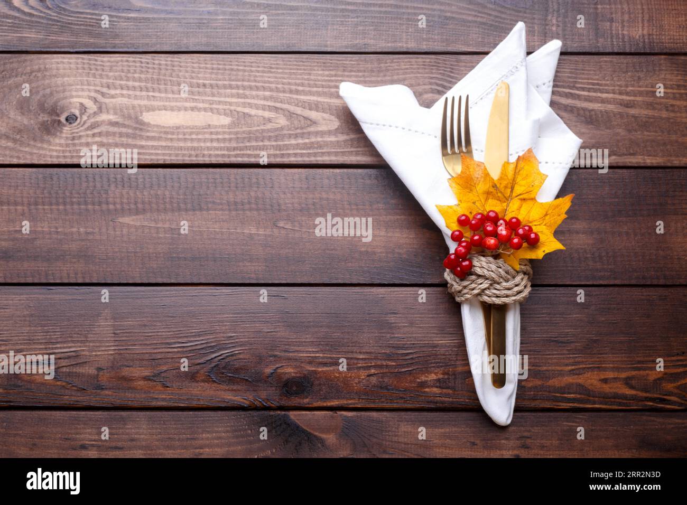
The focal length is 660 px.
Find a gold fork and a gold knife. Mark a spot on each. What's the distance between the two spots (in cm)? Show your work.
Gold fork: pixel (455, 169), depth ≈ 45.1 cm
Gold knife: pixel (494, 170), depth ≈ 44.4 cm
Gap across the image ≈ 2.5 cm
Depth gap = 45.1 − 44.4 = 0.7 cm
Straight-line distance = √(gap across the image² + depth gap²) = √(2.5² + 0.7²) = 2.6 cm
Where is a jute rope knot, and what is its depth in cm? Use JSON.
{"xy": [492, 281], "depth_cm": 43.3}
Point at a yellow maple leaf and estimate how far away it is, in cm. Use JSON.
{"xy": [508, 203], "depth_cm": 43.5}
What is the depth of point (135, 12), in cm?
47.8
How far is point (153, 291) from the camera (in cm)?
46.7
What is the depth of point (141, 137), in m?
0.472
